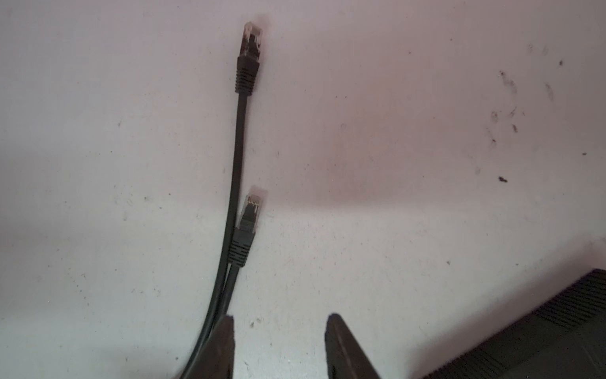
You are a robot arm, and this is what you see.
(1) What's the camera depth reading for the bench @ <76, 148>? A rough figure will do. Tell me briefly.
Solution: 175 millimetres, roughly.
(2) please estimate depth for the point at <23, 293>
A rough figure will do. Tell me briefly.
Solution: The camera is 167 millimetres from the point at <23, 293>.
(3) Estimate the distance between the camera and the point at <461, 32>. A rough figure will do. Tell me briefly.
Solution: The point at <461, 32> sits about 197 millimetres away.
